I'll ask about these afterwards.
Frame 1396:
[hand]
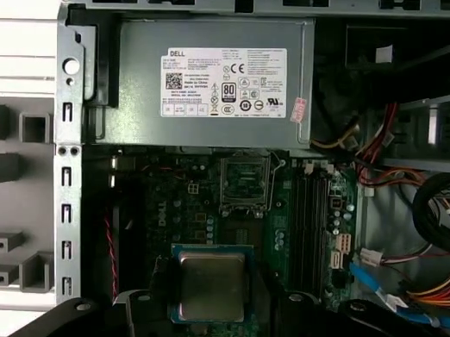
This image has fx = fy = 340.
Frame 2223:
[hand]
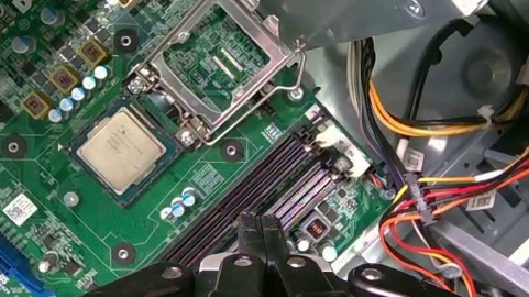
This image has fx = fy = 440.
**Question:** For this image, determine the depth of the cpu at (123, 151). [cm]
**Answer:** 20.8 cm.

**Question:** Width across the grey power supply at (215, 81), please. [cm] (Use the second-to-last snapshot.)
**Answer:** 7.8 cm.

